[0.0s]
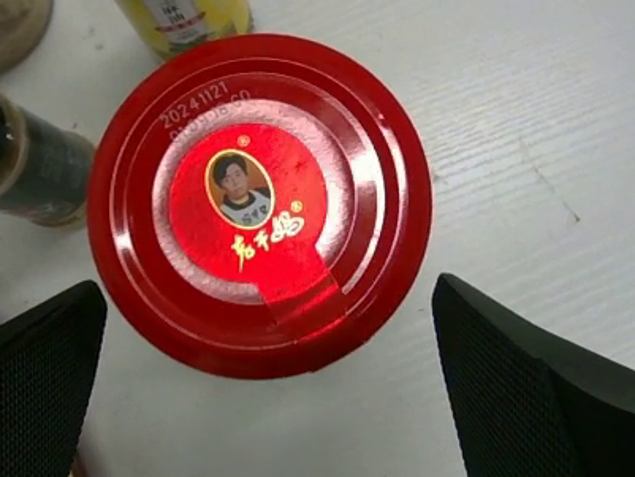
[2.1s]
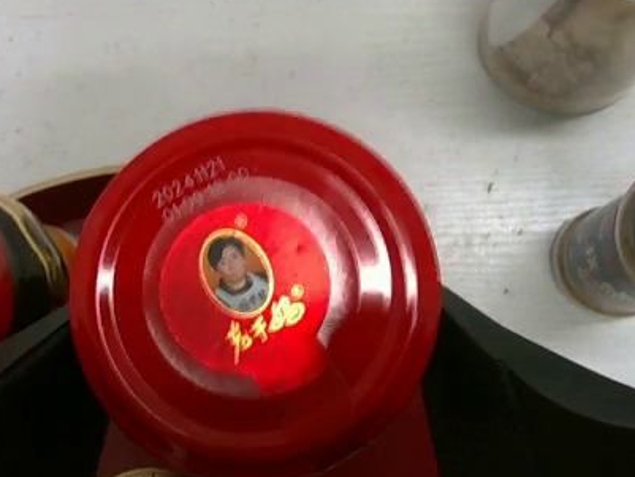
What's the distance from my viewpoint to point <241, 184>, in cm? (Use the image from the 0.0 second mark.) About 11.5 cm from the camera.
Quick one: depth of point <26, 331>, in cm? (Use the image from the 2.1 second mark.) 10.8 cm from the camera.
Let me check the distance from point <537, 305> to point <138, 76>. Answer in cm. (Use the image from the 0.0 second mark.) About 18.6 cm apart.
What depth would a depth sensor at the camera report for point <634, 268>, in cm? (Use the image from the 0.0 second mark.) Maybe 24.3 cm.
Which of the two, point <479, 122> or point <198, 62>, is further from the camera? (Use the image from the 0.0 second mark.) Point <479, 122> is the more distant one.
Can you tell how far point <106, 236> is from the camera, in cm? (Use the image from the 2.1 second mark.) Around 10.6 cm.
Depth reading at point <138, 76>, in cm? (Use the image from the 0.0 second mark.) 25.9 cm from the camera.
